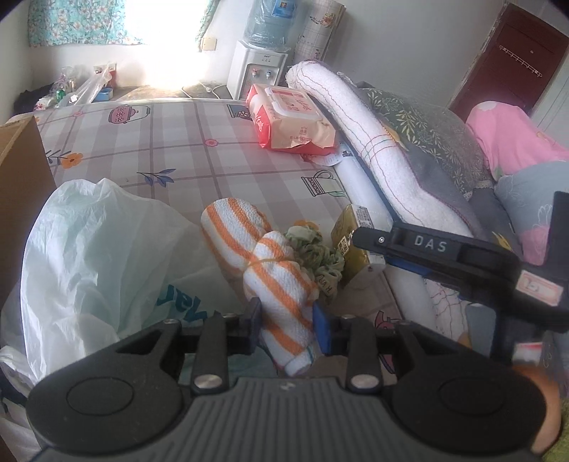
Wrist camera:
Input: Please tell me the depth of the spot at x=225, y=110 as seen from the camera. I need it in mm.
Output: The camera is 424 mm from the spot at x=225, y=110.
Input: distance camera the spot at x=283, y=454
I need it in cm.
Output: 3.8 cm from the camera.
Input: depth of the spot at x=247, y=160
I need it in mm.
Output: 355 mm.
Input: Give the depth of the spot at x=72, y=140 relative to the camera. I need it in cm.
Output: Approximately 28.7 cm.
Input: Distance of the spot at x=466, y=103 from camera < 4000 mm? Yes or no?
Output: yes
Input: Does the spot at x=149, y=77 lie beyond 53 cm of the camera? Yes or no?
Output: yes
